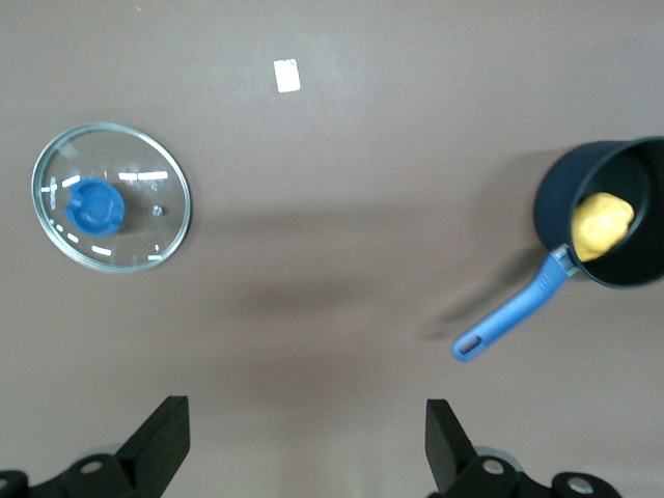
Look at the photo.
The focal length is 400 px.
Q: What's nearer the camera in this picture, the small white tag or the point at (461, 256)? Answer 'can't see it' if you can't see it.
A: the small white tag
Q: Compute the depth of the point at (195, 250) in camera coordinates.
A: 48.5 cm
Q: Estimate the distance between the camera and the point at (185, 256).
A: 48.6 cm
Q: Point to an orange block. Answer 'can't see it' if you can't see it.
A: can't see it
